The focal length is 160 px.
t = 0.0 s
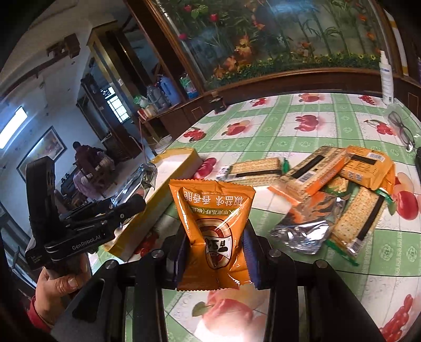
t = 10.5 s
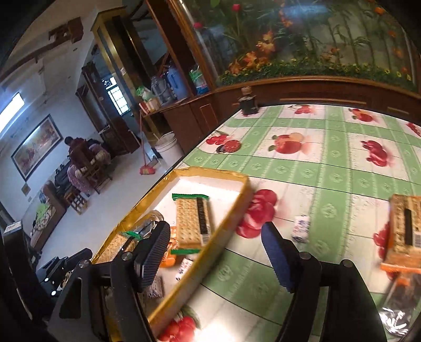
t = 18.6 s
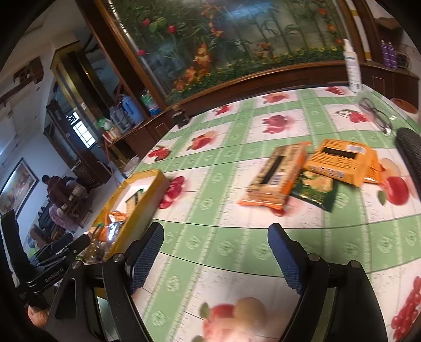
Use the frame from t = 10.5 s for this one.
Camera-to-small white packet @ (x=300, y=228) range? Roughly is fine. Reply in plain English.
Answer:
Roughly 17 cm from the viewpoint.
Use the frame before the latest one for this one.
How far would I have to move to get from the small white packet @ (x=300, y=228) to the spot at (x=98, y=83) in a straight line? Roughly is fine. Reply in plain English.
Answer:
It's about 406 cm.
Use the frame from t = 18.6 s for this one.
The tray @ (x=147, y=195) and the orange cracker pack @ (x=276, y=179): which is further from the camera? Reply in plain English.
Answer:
The tray lies farther out.
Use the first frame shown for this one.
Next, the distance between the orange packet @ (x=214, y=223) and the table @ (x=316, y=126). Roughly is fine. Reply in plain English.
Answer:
Estimated: 35 cm.
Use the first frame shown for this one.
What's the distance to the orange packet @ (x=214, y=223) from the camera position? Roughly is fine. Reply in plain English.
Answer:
About 10 cm.
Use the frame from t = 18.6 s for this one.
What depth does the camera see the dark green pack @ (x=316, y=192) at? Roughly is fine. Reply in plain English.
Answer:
The depth is 18 cm.
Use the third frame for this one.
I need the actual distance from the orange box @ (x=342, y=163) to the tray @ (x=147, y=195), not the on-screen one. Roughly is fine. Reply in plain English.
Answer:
Straight line: 32 cm.
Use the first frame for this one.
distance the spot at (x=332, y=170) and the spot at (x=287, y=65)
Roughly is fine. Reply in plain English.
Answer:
120 cm or so.
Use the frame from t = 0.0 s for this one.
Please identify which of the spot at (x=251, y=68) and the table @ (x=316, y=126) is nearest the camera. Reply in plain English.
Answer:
Pretty sure it's the table @ (x=316, y=126).
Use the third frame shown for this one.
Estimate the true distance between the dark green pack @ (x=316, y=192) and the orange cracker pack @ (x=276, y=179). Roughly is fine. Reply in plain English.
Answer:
Best guess: 6 cm.
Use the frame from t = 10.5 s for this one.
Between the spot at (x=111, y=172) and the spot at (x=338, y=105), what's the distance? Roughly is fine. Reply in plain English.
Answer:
They're about 379 cm apart.
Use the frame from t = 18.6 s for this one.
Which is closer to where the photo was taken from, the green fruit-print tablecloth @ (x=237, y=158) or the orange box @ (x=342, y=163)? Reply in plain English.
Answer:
The orange box, I think.
